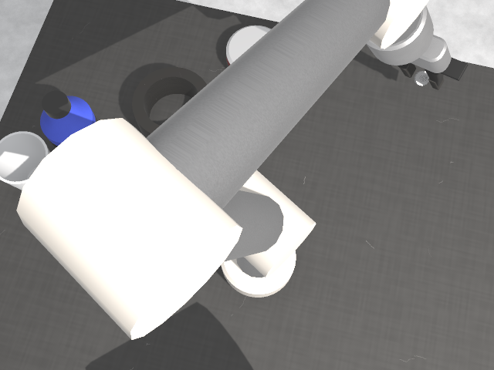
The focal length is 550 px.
Operator: What is the true 3D distance from the point at column 99, row 357 to the point at column 229, row 114? (in meters)
Robot: 0.492 m
Operator: What is the true 3D distance from the point at column 123, row 323 to the cup at column 21, row 156? (in meters)
Robot: 0.550 m
Operator: What is the true 3D distance from the point at column 277, row 135 to the point at column 53, row 97? (in meters)
Robot: 0.405 m
Operator: What is the true 3D distance from the point at column 140, row 123 to the point at column 297, row 119? (in meters)
Robot: 0.430 m
Operator: depth of the point at column 229, row 114
(in meters)
Robot: 0.291 m
